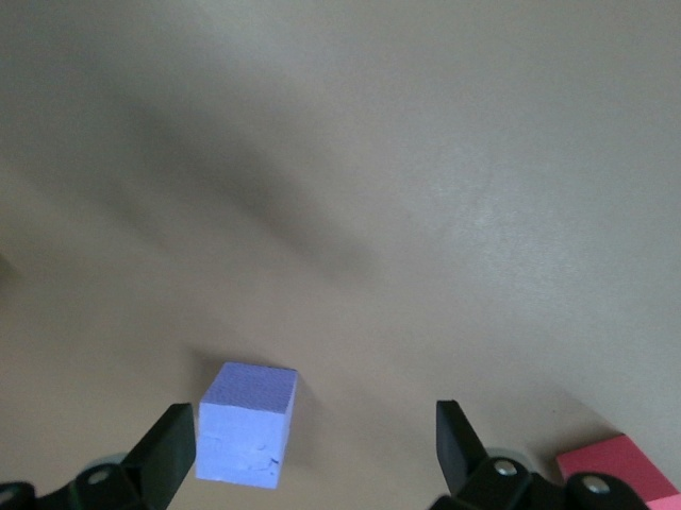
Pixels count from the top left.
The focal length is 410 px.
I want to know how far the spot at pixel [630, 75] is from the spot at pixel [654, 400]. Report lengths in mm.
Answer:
248
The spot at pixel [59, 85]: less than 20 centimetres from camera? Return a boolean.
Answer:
False
